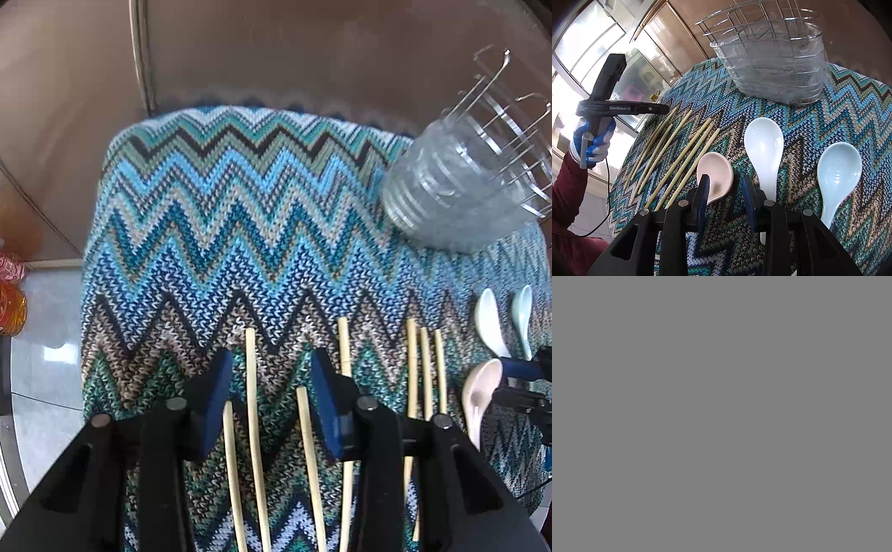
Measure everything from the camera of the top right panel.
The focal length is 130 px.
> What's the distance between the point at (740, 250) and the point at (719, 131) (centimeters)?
15.2 cm
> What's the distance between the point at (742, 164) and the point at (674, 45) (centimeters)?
48.0 cm
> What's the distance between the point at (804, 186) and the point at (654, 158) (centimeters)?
24.1 cm
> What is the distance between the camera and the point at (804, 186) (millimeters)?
105 mm
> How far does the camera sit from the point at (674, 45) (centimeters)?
35.0 cm
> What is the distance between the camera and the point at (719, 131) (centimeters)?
18.3 cm
